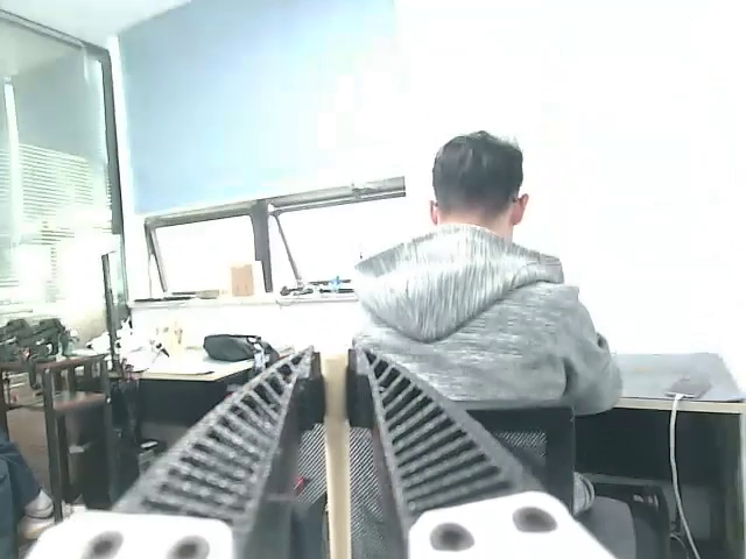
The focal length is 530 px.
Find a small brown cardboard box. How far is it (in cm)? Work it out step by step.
Location: (244, 280)
Endpoints: (230, 281), (263, 277)
Apparent size = √((263 - 230)² + (281 - 277)²) = 33 px
Actual size ≈ 16.7 cm
Depth = focal length × actual size / apparent size = 530 × 16.7 / 33 = 268.2 cm
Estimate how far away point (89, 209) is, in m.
2.863
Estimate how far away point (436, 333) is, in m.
0.833
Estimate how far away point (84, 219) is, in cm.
283.7
